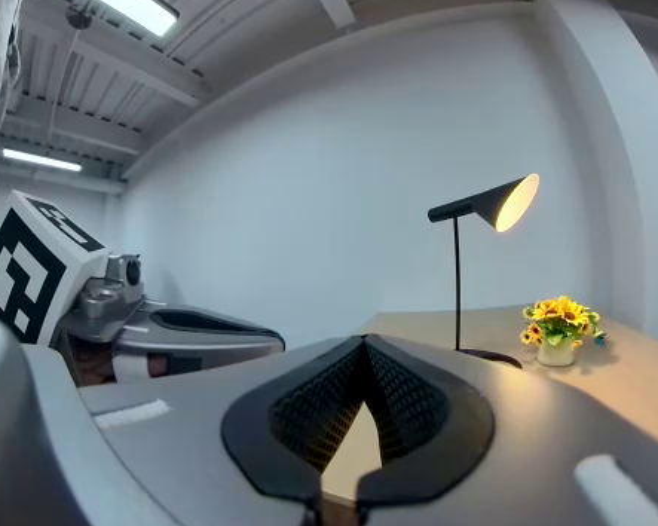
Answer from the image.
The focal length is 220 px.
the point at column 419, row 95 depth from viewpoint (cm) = 94
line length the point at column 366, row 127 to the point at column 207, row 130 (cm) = 173
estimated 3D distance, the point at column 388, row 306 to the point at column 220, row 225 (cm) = 149
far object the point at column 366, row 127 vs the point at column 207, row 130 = point at column 207, row 130
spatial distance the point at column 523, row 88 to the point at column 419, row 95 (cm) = 58
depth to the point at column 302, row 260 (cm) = 141
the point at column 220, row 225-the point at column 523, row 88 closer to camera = point at column 523, row 88
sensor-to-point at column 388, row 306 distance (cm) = 117
